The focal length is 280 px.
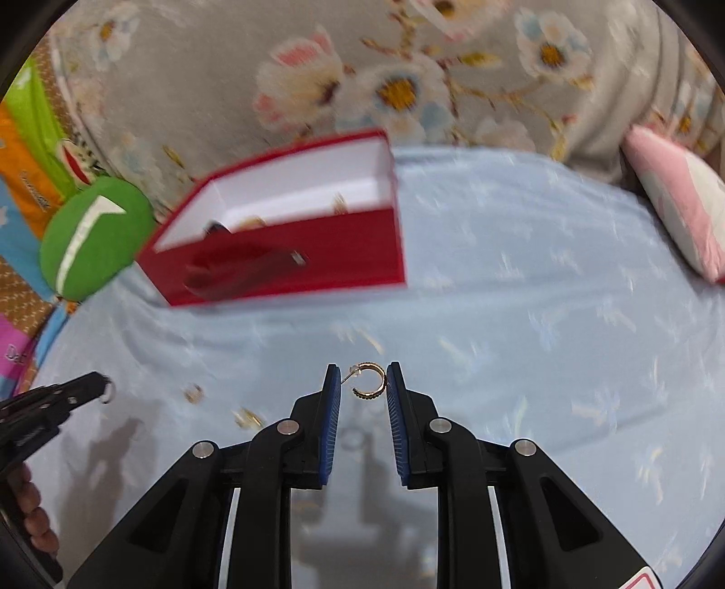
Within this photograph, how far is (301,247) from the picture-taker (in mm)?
251

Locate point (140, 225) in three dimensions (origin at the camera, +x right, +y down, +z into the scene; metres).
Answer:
(-0.555, -0.197, 0.512)

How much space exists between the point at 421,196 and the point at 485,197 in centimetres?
9.9

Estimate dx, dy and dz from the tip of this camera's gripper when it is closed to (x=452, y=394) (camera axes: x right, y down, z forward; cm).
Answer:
(6.2, 2.8, 5.9)

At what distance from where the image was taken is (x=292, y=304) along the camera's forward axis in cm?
27.8

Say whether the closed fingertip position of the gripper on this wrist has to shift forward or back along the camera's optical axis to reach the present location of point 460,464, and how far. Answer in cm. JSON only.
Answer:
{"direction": "back", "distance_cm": 6.9}

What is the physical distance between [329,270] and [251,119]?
1.261 feet

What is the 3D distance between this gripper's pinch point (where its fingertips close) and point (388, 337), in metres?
0.11

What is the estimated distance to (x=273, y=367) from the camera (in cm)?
22.9

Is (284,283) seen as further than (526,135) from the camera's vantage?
No

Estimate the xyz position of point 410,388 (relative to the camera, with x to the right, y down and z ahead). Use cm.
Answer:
(3.4, 6.1, 19.8)

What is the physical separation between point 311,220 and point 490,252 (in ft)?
0.67

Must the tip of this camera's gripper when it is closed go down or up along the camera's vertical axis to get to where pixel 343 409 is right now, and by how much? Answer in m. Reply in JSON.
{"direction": "down", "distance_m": 0.039}

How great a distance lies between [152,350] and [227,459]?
0.971ft

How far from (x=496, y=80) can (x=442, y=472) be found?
21.80 inches

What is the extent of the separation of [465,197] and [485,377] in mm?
289

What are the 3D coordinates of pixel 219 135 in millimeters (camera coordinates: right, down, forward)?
(-287, -335, 427)

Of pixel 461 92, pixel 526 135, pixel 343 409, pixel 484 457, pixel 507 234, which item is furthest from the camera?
pixel 526 135

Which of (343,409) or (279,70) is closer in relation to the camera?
(343,409)

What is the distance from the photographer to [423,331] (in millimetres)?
234

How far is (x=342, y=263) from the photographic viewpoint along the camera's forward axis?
26.6 cm

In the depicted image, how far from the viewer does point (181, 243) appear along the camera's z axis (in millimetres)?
248

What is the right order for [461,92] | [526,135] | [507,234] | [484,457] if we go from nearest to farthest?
[484,457], [507,234], [461,92], [526,135]

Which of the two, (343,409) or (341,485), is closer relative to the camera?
(341,485)

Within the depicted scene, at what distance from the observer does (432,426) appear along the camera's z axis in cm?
7.6

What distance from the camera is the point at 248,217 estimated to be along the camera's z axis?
0.44m

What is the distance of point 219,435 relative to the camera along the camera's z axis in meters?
0.18
